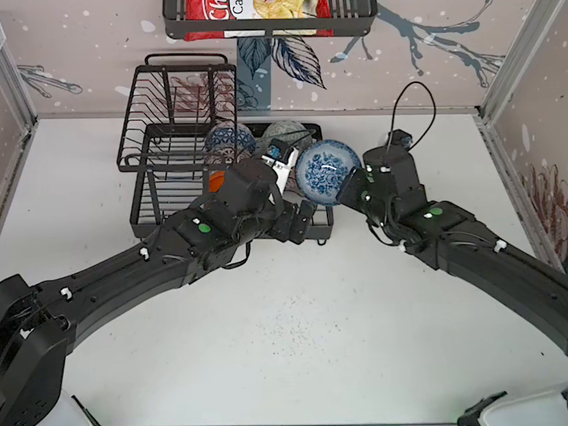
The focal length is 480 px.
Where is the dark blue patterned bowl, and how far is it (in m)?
(230, 139), 1.140 m
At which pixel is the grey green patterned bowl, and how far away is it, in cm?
(285, 130), 112.9 cm
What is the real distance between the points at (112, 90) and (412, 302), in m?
0.857
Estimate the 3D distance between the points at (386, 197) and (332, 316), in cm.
34.6
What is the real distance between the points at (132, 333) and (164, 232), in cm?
38.1
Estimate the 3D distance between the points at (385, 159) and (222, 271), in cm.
44.7
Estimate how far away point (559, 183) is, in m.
1.020
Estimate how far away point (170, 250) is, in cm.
56.0
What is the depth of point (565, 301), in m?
0.471
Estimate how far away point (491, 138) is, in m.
1.251
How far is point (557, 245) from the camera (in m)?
1.031
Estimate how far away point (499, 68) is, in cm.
119.3
